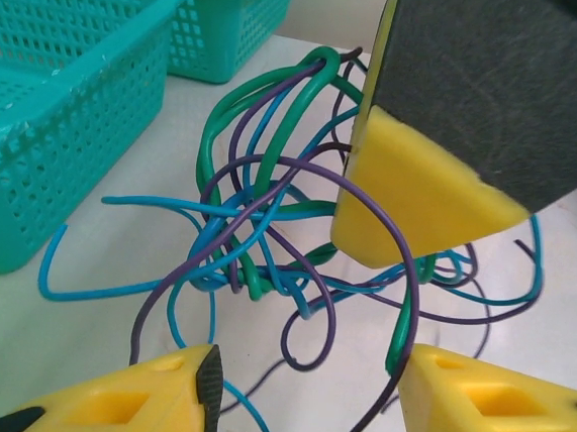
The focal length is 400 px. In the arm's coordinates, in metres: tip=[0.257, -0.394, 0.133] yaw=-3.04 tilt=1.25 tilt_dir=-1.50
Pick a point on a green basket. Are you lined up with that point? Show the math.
Green basket: pixel (74, 45)
Going straight down, the gripper lands: below the image
Offset right in the image ~ -0.198 m
Offset up in the image ~ 0.307 m
Image right, in the arm's axes = (cos(yaw), sin(yaw)) = (cos(-3.04), sin(-3.04)) = (-0.995, -0.101)
Image up, in the arm's axes = (-sin(yaw), cos(yaw)) = (0.101, -0.995)
Move = offset right * image right + offset up * image up = -0.198 * (-0.995, -0.101) + 0.307 * (0.101, -0.995) = (0.228, -0.285) m
Goal = tip + move = (0.257, -0.394) + (0.228, -0.285) = (0.485, -0.679) m
Length of the move = sqrt(0.228**2 + (-0.285)**2) = 0.365 m
Lined up (within 0.02 m)? 0.365 >= 0.02, so no
